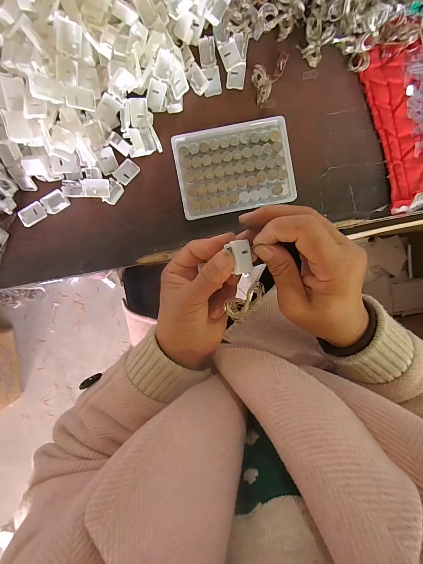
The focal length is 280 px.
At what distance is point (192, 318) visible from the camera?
23.6 cm

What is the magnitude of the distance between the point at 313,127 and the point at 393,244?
822 millimetres

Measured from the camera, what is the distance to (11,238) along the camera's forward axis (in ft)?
1.075

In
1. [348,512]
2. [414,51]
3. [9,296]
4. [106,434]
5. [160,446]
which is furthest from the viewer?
[9,296]

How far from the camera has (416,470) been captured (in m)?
0.175

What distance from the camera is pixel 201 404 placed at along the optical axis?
9.58 inches

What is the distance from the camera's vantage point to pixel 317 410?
192mm

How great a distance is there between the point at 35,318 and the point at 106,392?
3.204 ft

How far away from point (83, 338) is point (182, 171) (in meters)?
0.964

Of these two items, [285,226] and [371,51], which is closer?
[285,226]

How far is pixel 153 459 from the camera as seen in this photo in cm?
20.7

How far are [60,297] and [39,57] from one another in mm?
954

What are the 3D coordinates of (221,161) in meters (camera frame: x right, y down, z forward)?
(0.012, -0.137, 0.312)

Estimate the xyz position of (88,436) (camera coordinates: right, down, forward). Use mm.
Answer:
(-124, 156, 280)

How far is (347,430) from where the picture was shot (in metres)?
0.180

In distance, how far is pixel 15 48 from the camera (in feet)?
0.839

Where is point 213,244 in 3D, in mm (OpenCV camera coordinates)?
(2, -31, 227)

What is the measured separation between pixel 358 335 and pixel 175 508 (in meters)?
0.188

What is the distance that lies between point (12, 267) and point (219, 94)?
317mm

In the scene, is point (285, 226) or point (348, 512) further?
point (285, 226)

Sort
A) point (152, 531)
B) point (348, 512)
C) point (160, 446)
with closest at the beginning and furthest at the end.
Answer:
point (348, 512)
point (152, 531)
point (160, 446)

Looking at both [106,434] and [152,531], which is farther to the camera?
[106,434]

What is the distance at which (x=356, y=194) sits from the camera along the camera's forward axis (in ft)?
1.074
